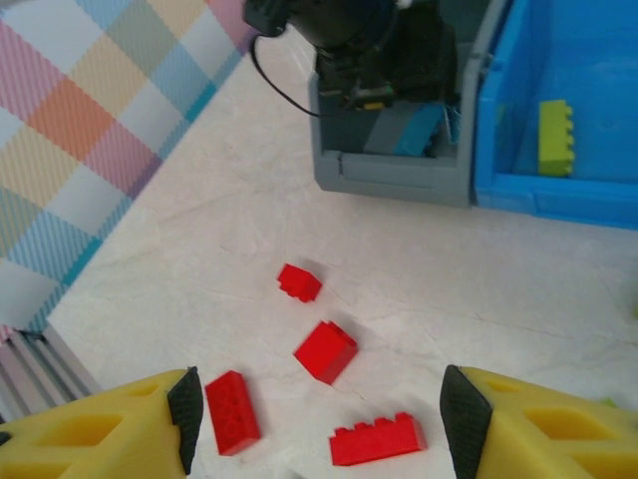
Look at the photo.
<question>Work out how long the small red plastic brick seen at (235, 426) is. Report lengths in meters.</question>
<answer>0.065 m</answer>
<question>teleop here, will the small red plastic brick seen at (235, 426) fit between the pads at 0.026 m open? Reply YES or NO.</question>
<answer>NO</answer>
<question>Depth of the small red plastic brick seen at (235, 426) from the viewer in meters?</question>
<answer>0.333 m</answer>
